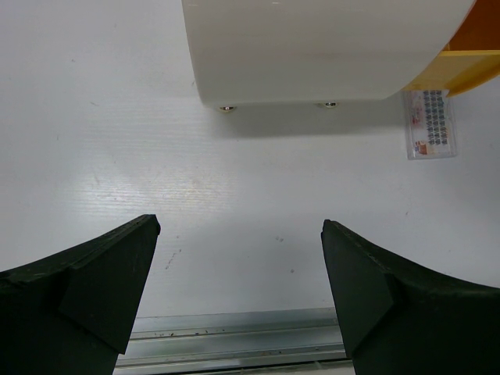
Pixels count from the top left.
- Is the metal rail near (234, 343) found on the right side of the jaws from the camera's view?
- no
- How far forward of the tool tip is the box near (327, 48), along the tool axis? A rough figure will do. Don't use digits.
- eleven centimetres
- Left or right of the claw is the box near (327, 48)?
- right
